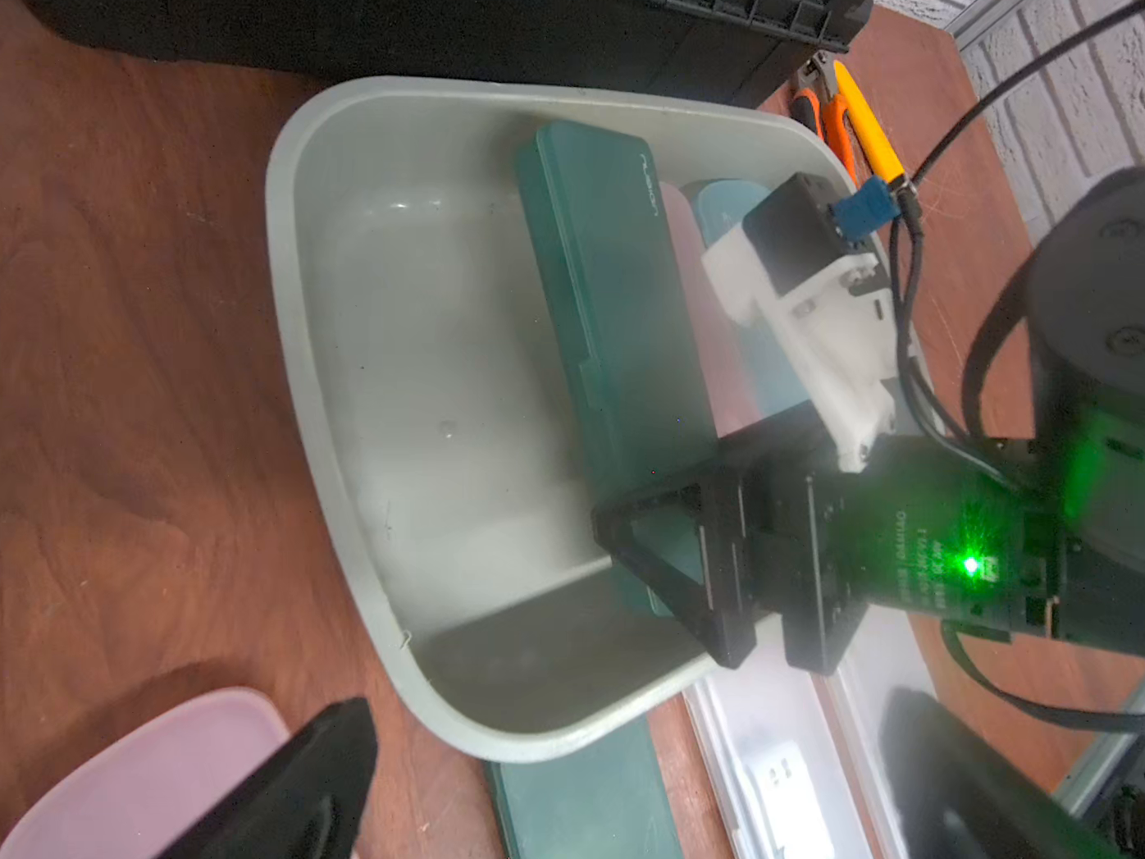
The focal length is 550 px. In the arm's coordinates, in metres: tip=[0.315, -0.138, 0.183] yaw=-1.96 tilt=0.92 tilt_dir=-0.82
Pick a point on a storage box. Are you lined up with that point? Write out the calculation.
Storage box: pixel (412, 367)
Going straight down, the gripper lands at: (445, 655)
Gap right in the image ≈ -0.028 m
Gap up in the image ≈ 0.116 m
Image right, in the arm's axes = (cos(yaw), sin(yaw)) = (cos(-1.96), sin(-1.96)) = (-0.379, -0.925)
Image up, in the arm's axes = (-sin(yaw), cos(yaw)) = (0.925, -0.379)
Move = gap right × image right + gap up × image up = -0.028 × (-0.379, -0.925) + 0.116 × (0.925, -0.379) = (0.118, -0.018) m
Target = tip + move = (0.315, -0.138) + (0.118, -0.018) = (0.433, -0.156) m
Length of the move = √(0.118² + (-0.018)²) = 0.119 m
Lined up (within 0.02 m)? 0.119 ≥ 0.02, so no
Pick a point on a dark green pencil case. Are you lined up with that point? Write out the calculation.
Dark green pencil case: pixel (608, 255)
Going straight down, the gripper lands at: (445, 655)
Gap right in the image ≈ 0.039 m
Gap up in the image ≈ 0.154 m
Image right, in the arm's axes = (cos(yaw), sin(yaw)) = (cos(-1.96), sin(-1.96)) = (-0.379, -0.925)
Image up, in the arm's axes = (-sin(yaw), cos(yaw)) = (0.925, -0.379)
Move = gap right × image right + gap up × image up = 0.039 × (-0.379, -0.925) + 0.154 × (0.925, -0.379) = (0.128, -0.094) m
Target = tip + move = (0.315, -0.138) + (0.128, -0.094) = (0.443, -0.232) m
Length of the move = √(0.128² + (-0.094)²) = 0.159 m
Lined up (within 0.02 m)? 0.159 ≥ 0.02, so no
